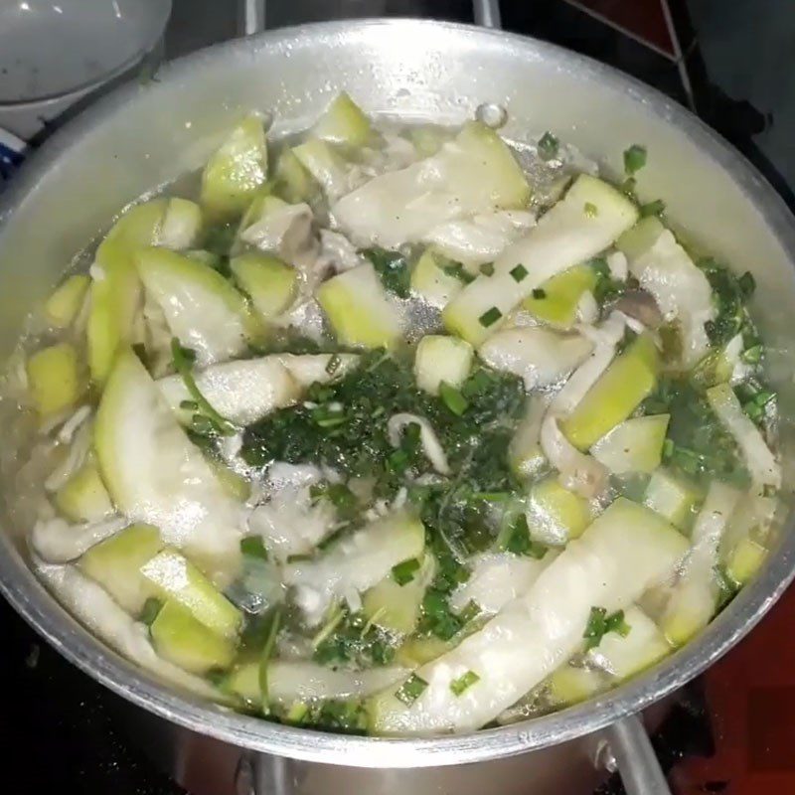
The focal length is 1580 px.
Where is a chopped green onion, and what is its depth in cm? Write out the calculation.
Pixel: (194, 391)
Edge pixels: (171, 340), (224, 435)
Size in pixels = √((224 - 171)² + (435 - 340)²) = 109 px
Actual size ≈ 3.5 cm
Depth = focal length × actual size / size in pixels = 1580 × 3.5 / 109 = 50.7 cm
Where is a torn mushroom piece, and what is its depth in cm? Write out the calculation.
Pixel: (590, 364)
Edge pixels: (558, 414), (620, 315)
Size in pixels = √((620 - 558)² + (414 - 315)²) = 117 px
Actual size ≈ 3.9 cm
Depth = focal length × actual size / size in pixels = 1580 × 3.9 / 117 = 52.7 cm
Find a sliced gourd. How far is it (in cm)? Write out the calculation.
Pixel: (536, 626)
Edge pixels: (381, 733), (670, 525)
Size in pixels = √((670 - 381)² + (733 - 525)²) = 356 px
Actual size ≈ 10.6 cm
Depth = focal length × actual size / size in pixels = 1580 × 10.6 / 356 = 47.0 cm
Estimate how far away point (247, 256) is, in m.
0.543
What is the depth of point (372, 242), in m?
0.564
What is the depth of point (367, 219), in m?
0.562
